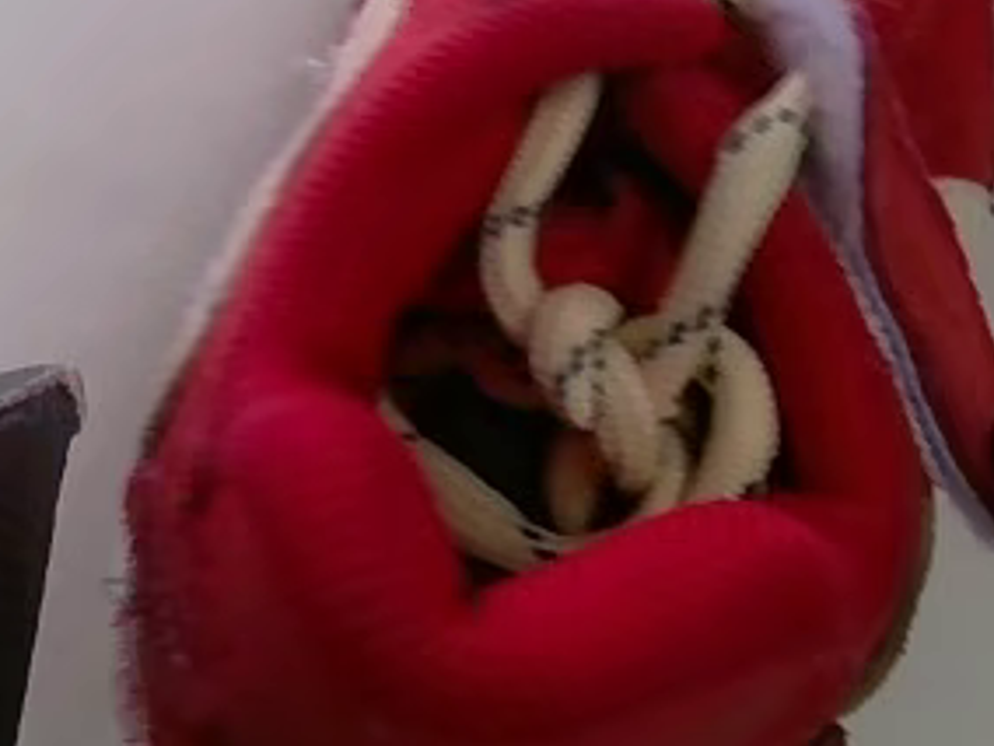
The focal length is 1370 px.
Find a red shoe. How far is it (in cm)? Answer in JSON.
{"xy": [449, 744], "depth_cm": 7.9}
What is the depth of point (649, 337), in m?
0.094
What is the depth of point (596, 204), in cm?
9.9
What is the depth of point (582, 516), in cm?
9.5
